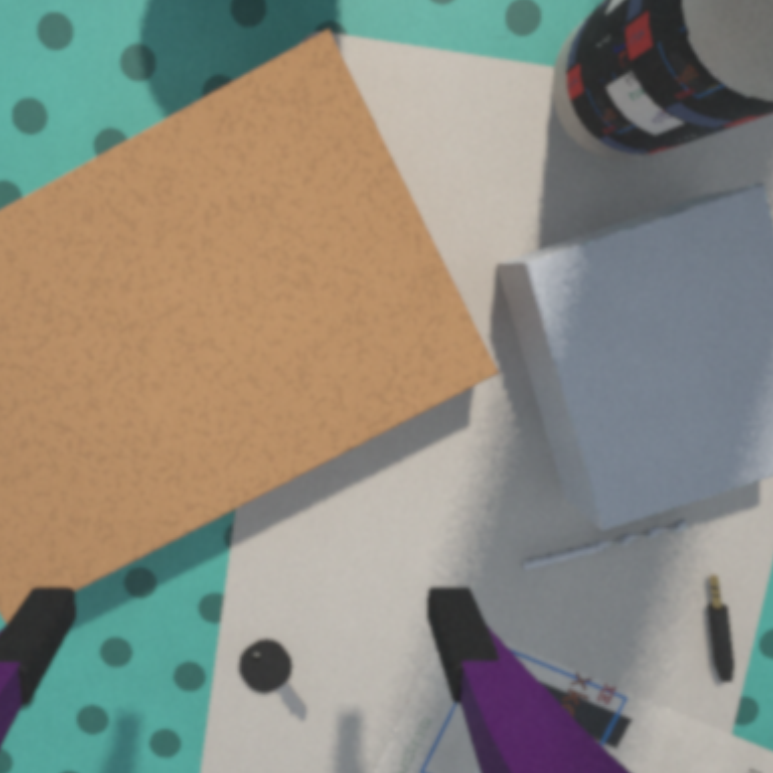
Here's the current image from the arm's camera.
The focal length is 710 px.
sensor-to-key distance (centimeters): 30.4
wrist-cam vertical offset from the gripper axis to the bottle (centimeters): 13.0 up
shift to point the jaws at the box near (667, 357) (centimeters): 14.1 right, 3.5 up
